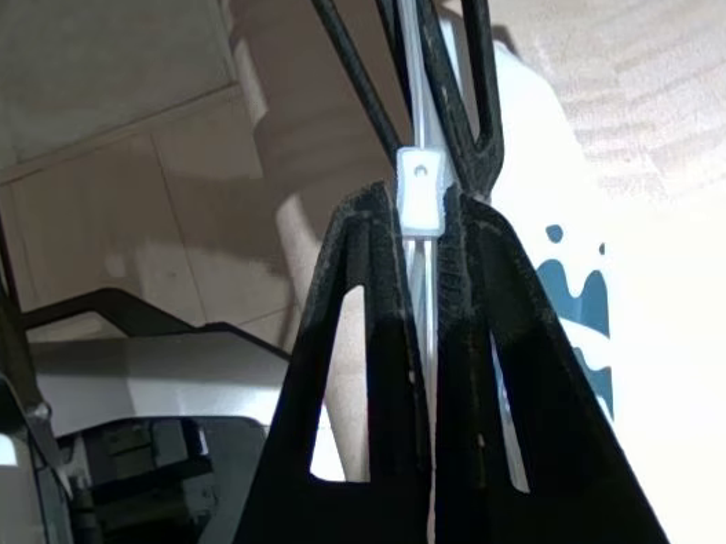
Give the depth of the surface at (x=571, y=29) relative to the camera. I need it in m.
Roughly 0.315 metres.
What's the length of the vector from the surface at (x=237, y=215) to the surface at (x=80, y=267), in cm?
Estimated: 21.1 centimetres.
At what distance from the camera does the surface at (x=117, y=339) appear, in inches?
I'd estimate 33.1 inches.
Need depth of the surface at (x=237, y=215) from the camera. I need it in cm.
I'd say 109.6 centimetres.
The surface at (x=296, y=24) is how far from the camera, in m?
Depth: 0.329 metres.
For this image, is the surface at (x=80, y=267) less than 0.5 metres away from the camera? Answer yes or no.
no
